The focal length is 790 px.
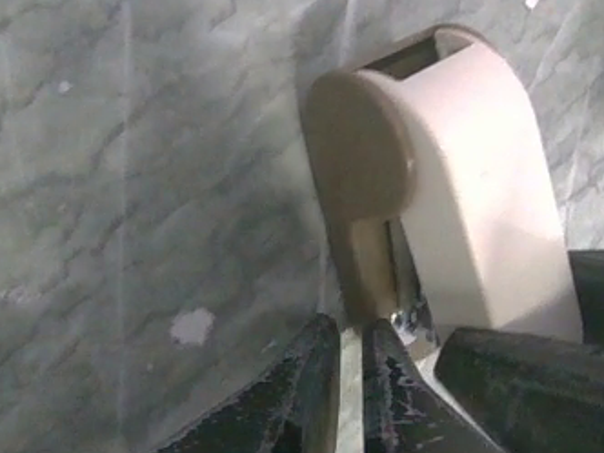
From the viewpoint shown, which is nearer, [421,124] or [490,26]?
[421,124]

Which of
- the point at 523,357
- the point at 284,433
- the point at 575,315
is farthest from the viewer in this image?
the point at 575,315

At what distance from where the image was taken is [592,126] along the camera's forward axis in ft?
0.619

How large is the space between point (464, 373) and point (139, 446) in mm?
57

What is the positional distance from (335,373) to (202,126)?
51mm

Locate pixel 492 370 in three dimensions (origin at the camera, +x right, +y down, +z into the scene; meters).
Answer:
(0.030, 0.022, 0.120)

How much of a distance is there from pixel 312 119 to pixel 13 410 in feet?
0.215

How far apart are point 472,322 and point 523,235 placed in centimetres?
1.7

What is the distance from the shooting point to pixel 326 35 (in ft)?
0.448

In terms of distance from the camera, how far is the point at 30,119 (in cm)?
11.3

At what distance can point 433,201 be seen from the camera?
12.1cm

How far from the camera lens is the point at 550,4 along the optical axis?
168mm

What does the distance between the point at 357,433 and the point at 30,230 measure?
0.084 m

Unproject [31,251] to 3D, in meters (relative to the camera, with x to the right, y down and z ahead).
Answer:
(-0.038, 0.004, 0.118)

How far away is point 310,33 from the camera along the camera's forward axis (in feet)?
0.441

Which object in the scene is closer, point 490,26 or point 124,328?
point 124,328

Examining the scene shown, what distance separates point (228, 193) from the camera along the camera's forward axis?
13.4cm

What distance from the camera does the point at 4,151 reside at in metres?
0.112

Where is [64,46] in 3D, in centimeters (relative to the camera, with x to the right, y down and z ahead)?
(-3.2, -2.5, 11.3)

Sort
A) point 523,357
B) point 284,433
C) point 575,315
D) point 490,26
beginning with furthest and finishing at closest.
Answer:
1. point 490,26
2. point 575,315
3. point 523,357
4. point 284,433

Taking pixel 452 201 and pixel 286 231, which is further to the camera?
pixel 286 231

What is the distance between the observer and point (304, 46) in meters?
0.135

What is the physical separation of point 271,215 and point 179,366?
31 millimetres
